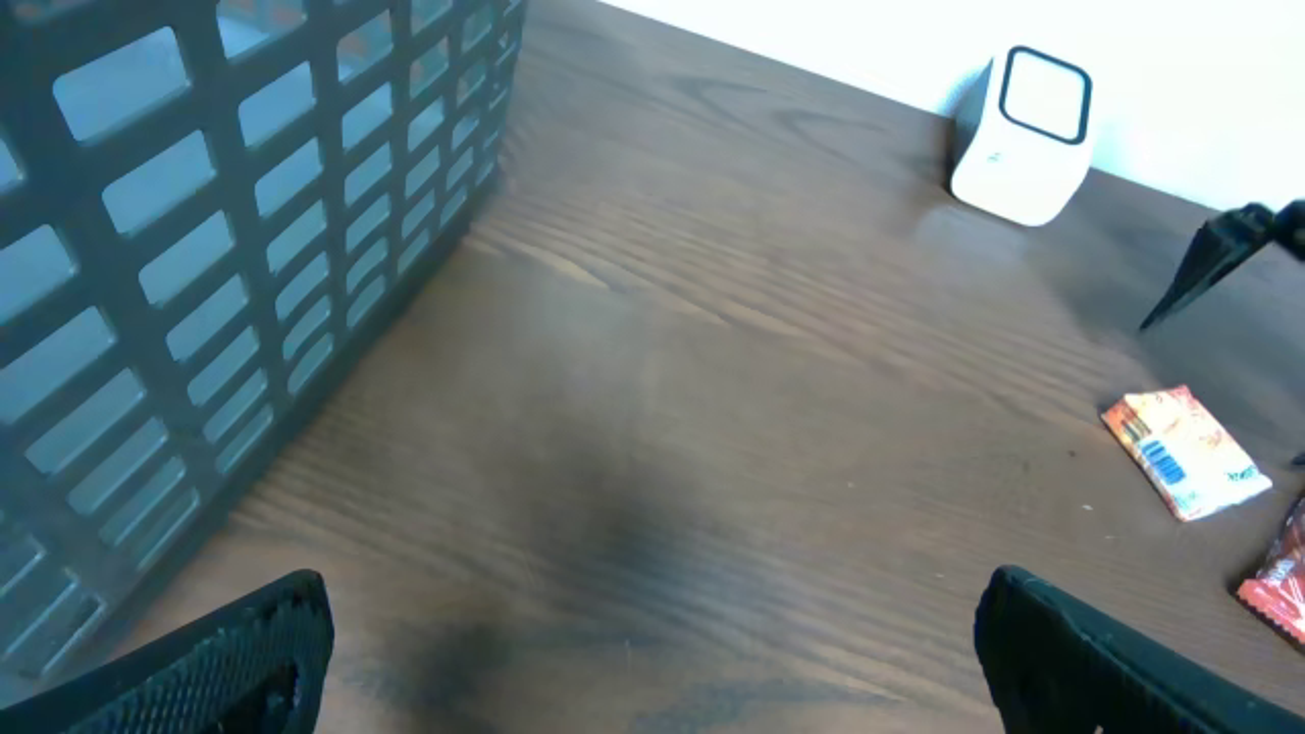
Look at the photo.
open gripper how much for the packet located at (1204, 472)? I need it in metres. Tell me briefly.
It's about 0.047 meters across.
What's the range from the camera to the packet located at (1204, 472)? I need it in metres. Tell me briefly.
Estimated at 0.357 meters.
